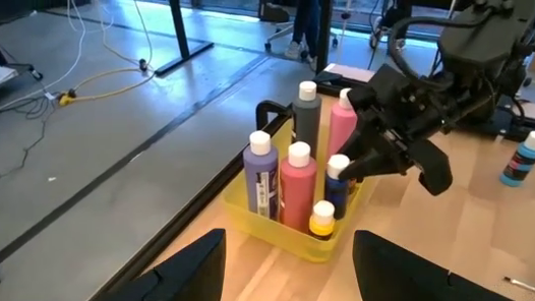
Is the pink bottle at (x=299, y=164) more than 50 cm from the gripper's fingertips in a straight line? No.
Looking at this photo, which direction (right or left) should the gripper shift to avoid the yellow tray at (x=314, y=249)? Left.
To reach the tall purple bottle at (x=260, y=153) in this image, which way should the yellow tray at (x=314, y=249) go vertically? Up.
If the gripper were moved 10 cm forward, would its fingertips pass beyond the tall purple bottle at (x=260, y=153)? No.
